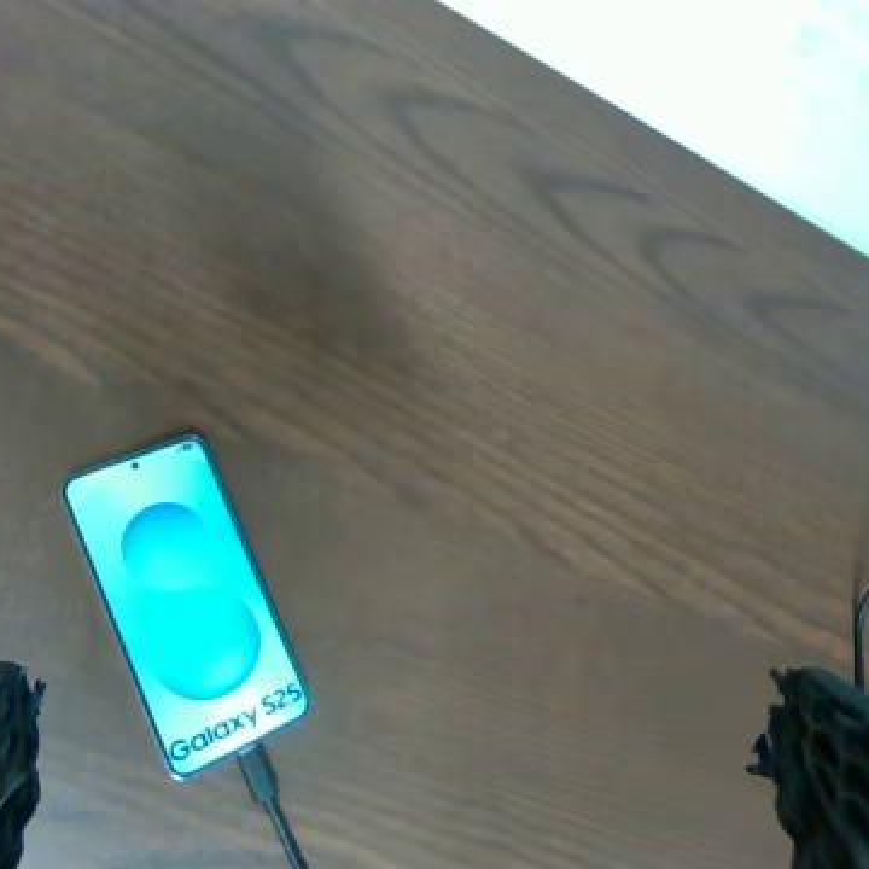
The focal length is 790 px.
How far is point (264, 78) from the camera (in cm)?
46.7
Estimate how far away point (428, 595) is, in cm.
42.2
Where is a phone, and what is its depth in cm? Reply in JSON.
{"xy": [172, 566], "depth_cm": 36.4}
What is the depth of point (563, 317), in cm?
51.1
